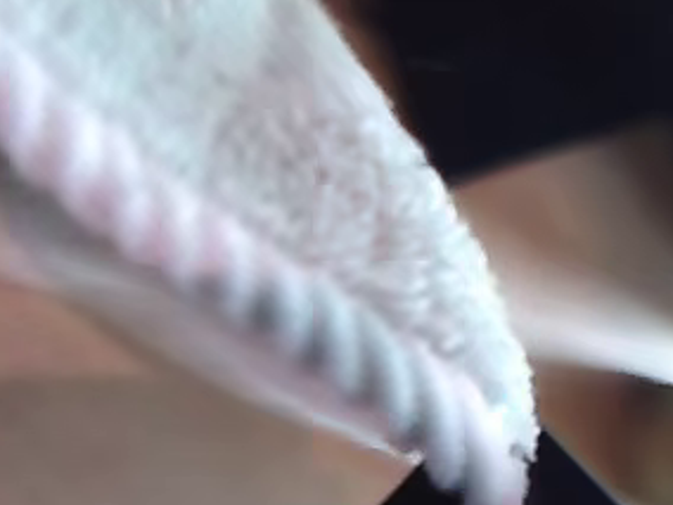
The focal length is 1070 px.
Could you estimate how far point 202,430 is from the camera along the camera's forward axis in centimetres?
36.6

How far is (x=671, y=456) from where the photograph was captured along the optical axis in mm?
444

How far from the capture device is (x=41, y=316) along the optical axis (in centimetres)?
33.8

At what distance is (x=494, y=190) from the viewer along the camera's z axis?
0.433m

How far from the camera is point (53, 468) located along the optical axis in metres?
0.340

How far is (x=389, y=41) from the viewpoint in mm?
398

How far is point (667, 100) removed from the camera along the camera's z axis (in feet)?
1.568

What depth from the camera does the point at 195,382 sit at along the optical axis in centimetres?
36.4

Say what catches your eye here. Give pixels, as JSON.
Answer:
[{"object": "towel", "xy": [136, 60]}]
